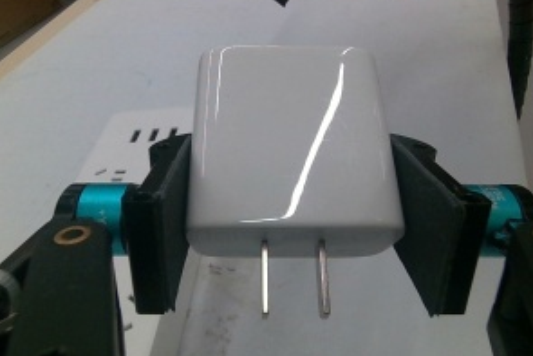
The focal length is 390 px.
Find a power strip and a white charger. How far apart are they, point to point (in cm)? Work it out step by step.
Power strip: pixel (116, 165), depth ~ 25.7 cm
White charger: pixel (293, 192), depth ~ 7.5 cm
Gap in the image plane ~ 9.7 cm
Depth gap = 25.7 - 7.5 = 18.2 cm
Distance = sqrt(gap in the image plane**2 + depth gap**2) = sqrt(9.7**2 + 18.2**2) = 20.6 cm
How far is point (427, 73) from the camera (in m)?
0.31
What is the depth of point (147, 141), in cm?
26.7
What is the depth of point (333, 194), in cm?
7.5
